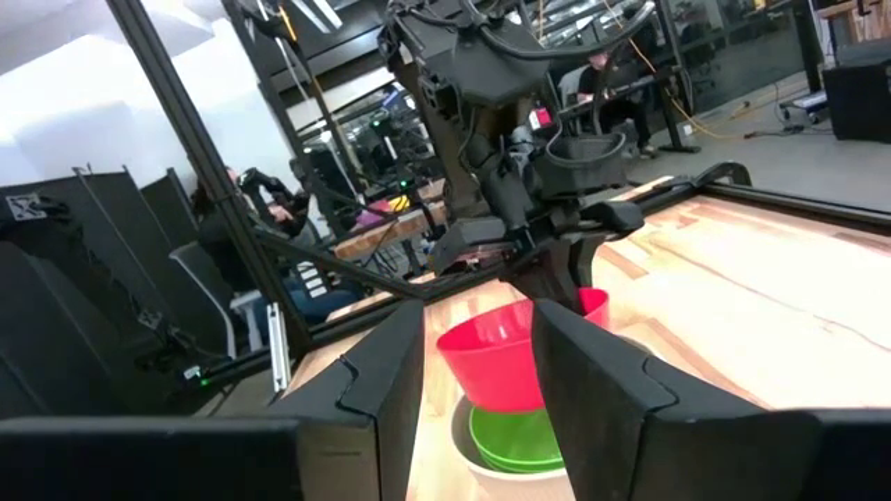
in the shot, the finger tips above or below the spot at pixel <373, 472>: above
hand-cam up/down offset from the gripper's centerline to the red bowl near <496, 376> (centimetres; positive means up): -10.5
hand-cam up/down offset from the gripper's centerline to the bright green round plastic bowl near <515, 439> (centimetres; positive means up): -15.7
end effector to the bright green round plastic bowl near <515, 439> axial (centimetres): 13.0
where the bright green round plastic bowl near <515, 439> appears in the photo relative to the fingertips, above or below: below
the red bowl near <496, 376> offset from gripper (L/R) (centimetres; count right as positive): 2.0
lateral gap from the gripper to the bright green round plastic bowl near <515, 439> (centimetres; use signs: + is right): 3.5
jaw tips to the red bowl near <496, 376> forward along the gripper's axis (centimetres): 12.3
